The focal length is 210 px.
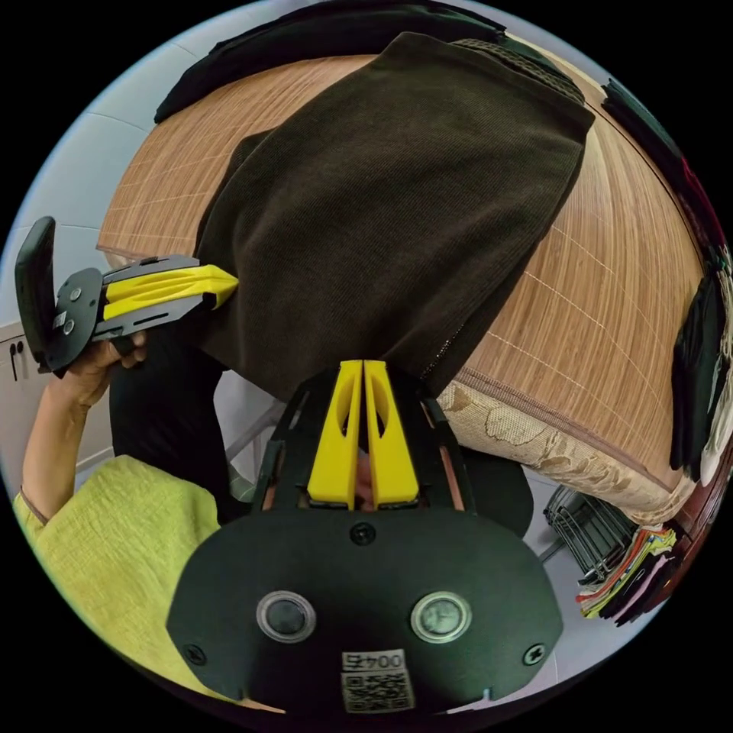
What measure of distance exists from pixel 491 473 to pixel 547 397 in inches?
4.13

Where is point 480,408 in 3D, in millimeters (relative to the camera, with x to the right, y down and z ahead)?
(104, 33, 177)

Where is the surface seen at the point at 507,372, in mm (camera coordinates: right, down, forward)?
(125, 0, 166)

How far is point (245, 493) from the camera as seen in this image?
1.224 feet

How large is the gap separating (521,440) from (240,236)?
33.5 cm

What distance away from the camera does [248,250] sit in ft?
0.473

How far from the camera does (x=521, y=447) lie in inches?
7.08

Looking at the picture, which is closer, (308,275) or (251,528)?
(251,528)

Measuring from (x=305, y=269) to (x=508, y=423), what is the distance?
22.7 centimetres

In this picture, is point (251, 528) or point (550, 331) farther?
point (550, 331)

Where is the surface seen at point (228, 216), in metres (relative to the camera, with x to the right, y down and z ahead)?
(-0.129, -0.144, 0.138)

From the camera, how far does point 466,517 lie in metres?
0.046

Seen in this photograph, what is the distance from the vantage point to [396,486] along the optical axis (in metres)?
0.061

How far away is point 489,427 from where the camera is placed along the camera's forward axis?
18.2cm

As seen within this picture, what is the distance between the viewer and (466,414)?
183 millimetres

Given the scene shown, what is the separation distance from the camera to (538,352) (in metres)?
0.157

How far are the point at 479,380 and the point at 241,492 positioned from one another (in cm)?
49.9

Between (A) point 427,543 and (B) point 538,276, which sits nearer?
(A) point 427,543

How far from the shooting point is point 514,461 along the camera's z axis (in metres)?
0.203

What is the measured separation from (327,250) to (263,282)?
0.200ft

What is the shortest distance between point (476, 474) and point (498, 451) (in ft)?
0.122
